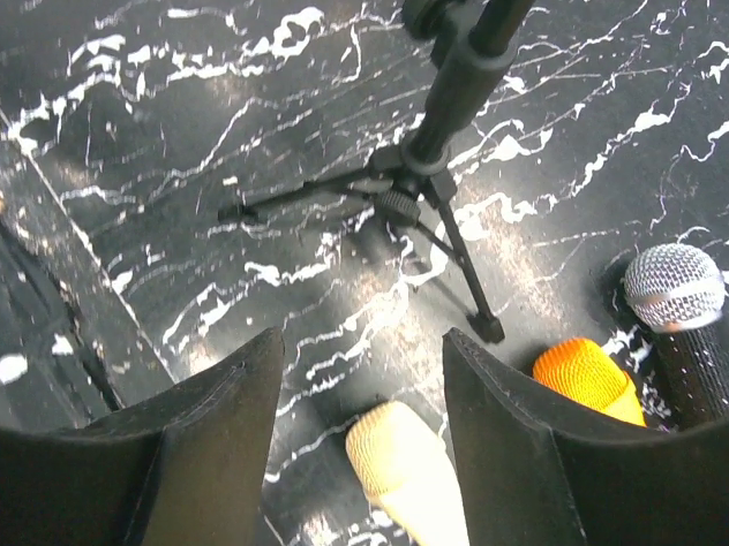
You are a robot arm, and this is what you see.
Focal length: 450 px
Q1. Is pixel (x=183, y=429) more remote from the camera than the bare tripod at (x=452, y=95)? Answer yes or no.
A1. No.

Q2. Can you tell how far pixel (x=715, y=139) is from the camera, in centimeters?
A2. Its depth is about 32.2 cm.

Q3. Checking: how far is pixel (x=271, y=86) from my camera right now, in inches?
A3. About 11.5 in.

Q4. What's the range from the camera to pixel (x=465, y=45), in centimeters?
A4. 13.5 cm from the camera.

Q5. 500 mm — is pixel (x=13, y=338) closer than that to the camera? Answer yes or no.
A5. Yes.

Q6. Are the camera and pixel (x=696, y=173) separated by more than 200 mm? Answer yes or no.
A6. Yes.

